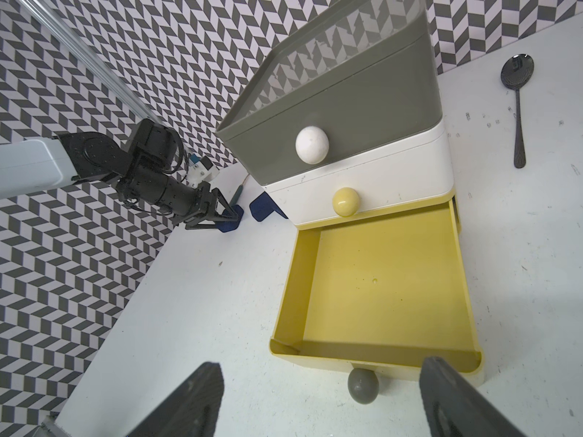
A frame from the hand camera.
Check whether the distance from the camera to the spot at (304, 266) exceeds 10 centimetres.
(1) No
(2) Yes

(2)

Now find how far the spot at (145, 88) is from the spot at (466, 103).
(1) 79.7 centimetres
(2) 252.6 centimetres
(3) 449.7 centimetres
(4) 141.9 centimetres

(1)

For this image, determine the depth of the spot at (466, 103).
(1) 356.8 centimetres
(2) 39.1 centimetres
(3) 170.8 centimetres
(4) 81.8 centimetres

(2)

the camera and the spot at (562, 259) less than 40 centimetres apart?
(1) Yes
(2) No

(1)

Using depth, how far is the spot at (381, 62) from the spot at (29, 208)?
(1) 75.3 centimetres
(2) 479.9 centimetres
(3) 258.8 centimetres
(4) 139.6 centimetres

(1)

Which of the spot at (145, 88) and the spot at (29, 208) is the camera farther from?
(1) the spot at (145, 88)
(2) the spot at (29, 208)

(1)

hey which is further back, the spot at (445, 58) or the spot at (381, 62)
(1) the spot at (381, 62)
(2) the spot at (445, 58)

(2)

